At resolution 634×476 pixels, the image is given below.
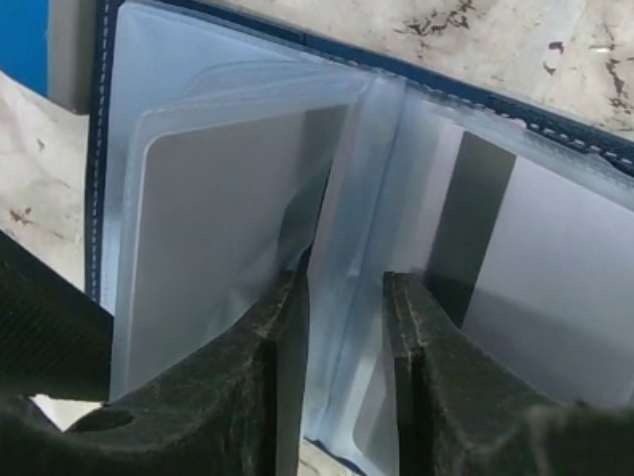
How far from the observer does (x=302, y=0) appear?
15.4 centimetres

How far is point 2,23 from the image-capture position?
0.623ft

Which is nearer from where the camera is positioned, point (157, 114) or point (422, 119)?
point (157, 114)

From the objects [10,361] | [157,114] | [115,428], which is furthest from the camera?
[10,361]

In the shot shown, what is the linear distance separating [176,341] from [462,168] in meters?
0.06

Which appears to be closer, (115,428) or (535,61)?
(115,428)

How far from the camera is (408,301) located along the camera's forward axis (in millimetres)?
123

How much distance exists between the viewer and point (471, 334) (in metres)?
0.14

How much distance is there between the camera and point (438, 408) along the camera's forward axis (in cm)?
7.7

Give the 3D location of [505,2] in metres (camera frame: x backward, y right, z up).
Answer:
(-0.125, 0.036, 0.044)

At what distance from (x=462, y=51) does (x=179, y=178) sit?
61 mm

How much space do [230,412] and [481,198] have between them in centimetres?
7.2

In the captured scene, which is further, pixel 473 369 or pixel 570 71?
pixel 570 71

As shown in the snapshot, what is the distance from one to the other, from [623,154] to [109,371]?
0.10 m

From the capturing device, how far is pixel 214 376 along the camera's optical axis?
0.296 feet

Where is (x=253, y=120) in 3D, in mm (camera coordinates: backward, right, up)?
(-122, -11, 21)

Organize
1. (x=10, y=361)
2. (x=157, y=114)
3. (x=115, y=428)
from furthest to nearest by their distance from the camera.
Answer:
(x=10, y=361), (x=157, y=114), (x=115, y=428)

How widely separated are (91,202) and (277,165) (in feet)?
0.28

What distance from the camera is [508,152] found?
126mm

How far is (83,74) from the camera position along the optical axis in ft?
0.59

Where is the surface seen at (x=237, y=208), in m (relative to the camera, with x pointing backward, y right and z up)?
(-0.128, -0.014, 0.006)

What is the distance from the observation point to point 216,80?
157mm

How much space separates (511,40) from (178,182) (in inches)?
2.63
